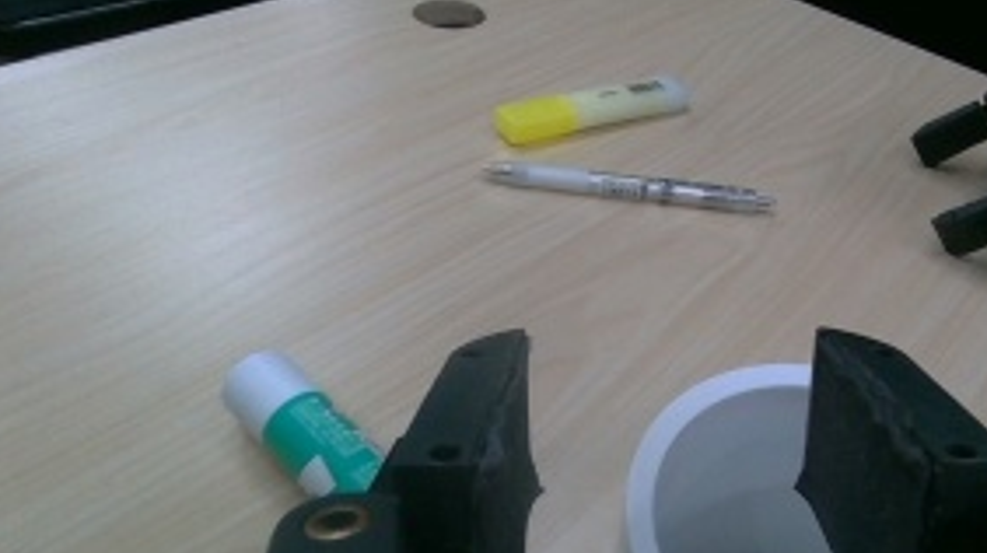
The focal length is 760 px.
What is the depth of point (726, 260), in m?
0.359
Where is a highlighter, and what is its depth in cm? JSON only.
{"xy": [544, 117], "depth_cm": 40.4}
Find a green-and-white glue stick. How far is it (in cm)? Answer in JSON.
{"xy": [323, 449], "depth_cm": 23.1}
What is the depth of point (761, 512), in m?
0.212
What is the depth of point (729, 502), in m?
0.208
